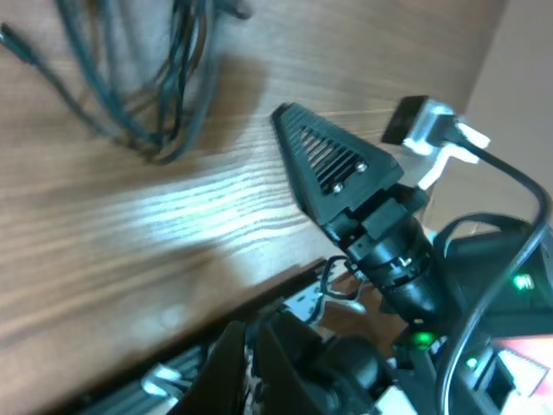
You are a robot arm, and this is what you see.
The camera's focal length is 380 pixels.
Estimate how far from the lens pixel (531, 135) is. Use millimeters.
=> 691 millimeters
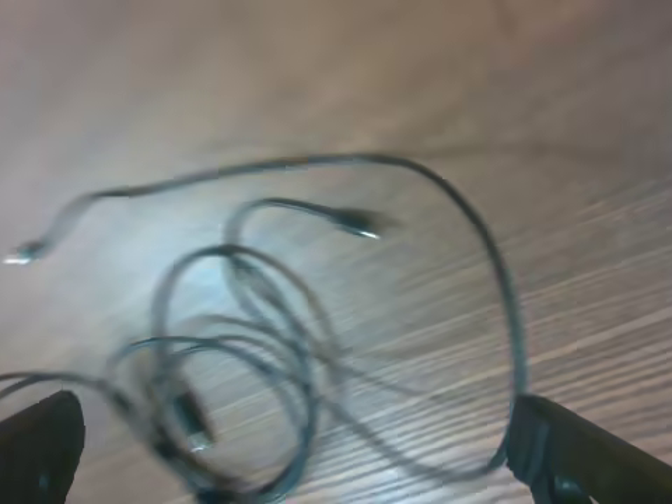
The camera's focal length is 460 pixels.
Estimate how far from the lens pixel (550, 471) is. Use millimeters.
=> 86 millimeters
